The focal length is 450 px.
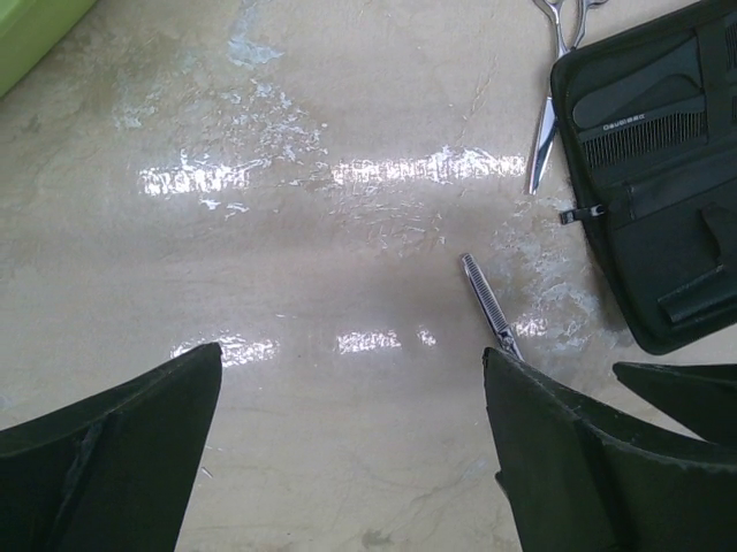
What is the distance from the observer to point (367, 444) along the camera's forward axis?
1.062 feet

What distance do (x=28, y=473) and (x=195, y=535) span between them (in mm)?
308

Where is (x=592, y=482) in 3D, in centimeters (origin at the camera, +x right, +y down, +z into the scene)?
(3.7, 3.4, 7.5)

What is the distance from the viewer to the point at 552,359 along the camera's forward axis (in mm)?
330

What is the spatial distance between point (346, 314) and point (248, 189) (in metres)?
0.104

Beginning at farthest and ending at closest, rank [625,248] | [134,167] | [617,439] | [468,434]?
[468,434]
[625,248]
[134,167]
[617,439]

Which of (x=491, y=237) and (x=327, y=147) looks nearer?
(x=327, y=147)

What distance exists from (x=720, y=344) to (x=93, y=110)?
0.470 m

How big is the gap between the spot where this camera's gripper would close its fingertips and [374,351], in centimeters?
16.7

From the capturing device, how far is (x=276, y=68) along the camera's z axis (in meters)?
0.275

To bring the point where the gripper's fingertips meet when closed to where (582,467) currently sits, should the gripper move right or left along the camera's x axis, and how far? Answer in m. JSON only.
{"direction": "right", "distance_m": 0.045}

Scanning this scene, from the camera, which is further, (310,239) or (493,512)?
(493,512)

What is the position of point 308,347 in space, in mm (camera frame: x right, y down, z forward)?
(-46, 47, 307)

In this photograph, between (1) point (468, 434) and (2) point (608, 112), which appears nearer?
(2) point (608, 112)

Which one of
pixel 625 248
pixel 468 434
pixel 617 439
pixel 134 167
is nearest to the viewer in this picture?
pixel 617 439

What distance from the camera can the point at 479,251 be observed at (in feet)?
1.018

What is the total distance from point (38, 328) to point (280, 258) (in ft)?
0.523

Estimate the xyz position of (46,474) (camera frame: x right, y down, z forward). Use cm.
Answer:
(-5.1, 3.0, 6.8)

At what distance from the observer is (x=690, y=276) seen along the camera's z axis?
30.6cm

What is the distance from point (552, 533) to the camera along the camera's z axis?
0.300 feet

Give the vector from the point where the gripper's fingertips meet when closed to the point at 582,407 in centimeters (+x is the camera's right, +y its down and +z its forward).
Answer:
(5.1, 0.2, -5.6)

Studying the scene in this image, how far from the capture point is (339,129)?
11.24 inches

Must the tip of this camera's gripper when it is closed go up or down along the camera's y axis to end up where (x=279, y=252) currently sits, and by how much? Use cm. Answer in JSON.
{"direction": "up", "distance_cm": 4.2}

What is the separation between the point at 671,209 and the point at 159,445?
13.41 inches

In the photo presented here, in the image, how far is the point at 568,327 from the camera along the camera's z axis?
12.91 inches

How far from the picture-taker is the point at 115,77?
0.265 metres

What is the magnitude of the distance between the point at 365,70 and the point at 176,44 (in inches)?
4.50
